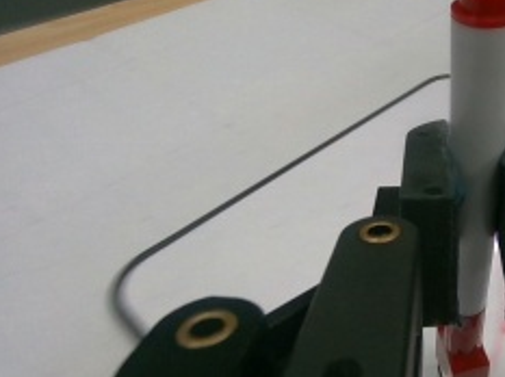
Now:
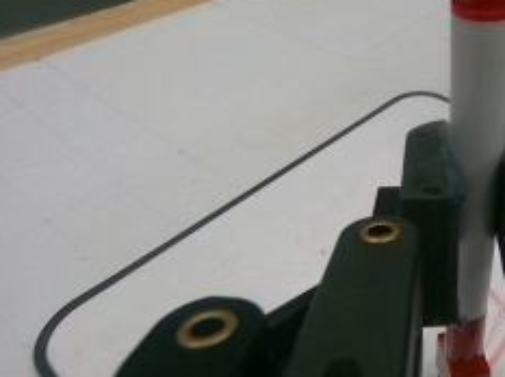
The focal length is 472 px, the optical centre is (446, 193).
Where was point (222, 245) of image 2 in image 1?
[270, 210]
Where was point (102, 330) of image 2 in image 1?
[166, 281]
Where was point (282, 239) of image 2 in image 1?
[326, 206]
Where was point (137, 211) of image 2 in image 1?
[190, 178]
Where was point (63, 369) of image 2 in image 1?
[135, 313]
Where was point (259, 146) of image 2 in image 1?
[299, 122]
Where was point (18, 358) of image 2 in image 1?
[94, 302]
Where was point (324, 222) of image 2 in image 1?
[361, 195]
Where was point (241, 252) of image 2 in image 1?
[289, 216]
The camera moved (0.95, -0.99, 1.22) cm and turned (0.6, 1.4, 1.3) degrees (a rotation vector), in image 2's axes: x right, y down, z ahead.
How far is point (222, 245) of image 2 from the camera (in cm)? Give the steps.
Same point in image 1: (270, 210)
Lens distortion: small
With the camera's turn undone = (270, 210) rotated by (-0.6, -1.4, -1.3) degrees = (257, 219)
Parallax in x = 257 - 222 = 35 px
Pixels from centre = 257 - 446 = -189 px
Depth = (focal length × move right - pixels from centre × move ahead) / parallax = (472 × 0.95 - (-189) × 1.22) / 35 = (448.4 - (-230.58)) / 35 = 678.98 / 35 = 19.4 cm
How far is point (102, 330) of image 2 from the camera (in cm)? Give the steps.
Same point in image 1: (166, 281)
Lens distortion: small
With the camera's turn undone = (166, 281) rotated by (-0.6, -1.4, -1.3) degrees = (152, 294)
Parallax in x = 152 - 102 = 50 px
Pixels from centre = 152 - 446 = -294 px
Depth = (focal length × move right - pixels from centre × move ahead) / parallax = (472 × 0.95 - (-294) × 1.22) / 50 = (448.4 - (-358.68)) / 50 = 807.08 / 50 = 16.1 cm
